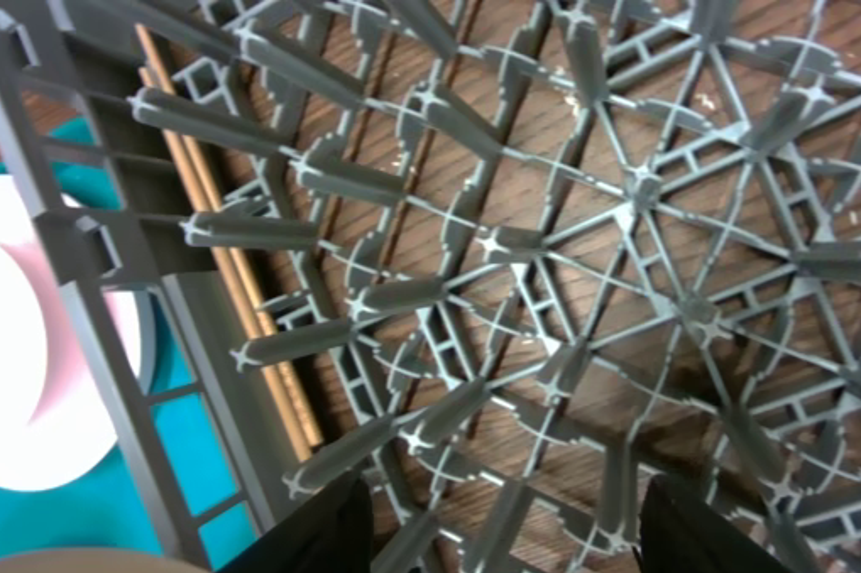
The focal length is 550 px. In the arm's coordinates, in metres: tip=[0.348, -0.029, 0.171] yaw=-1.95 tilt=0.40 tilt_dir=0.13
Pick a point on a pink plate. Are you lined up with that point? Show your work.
Pink plate: at (38, 457)
Spot straight below the gripper: (574, 359)
Gap right in the picture ≈ -0.320 m
Gap up in the picture ≈ -0.077 m
Picture right, in the arm's axes = (cos(yaw), sin(yaw)) = (cos(-1.95), sin(-1.95)) = (-0.370, -0.929)
Picture up, in the arm's axes = (-sin(yaw), cos(yaw)) = (0.929, -0.370)
Move = gap right × picture right + gap up × picture up = -0.320 × (-0.370, -0.929) + (-0.077) × (0.929, -0.370) = (0.047, 0.326) m
Target = tip + move = (0.348, -0.029) + (0.047, 0.326) = (0.395, 0.297) m
Length of the move = √(0.047² + 0.326²) = 0.329 m
Lined up (within 0.02 m)? 0.329 ≥ 0.02, so no
